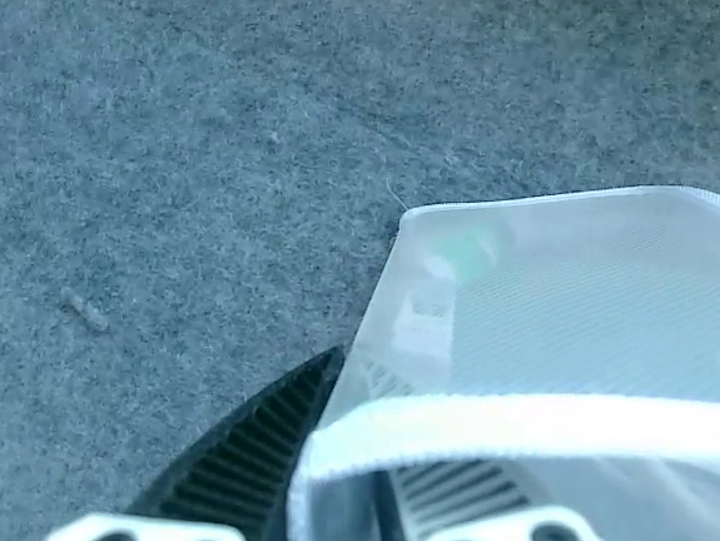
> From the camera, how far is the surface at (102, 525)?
about 0.075 meters
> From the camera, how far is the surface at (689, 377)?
about 0.214 meters
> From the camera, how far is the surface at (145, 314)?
about 0.257 meters
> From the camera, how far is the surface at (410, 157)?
about 0.256 meters
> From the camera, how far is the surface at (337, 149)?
about 0.257 meters
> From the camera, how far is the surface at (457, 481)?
about 0.089 meters
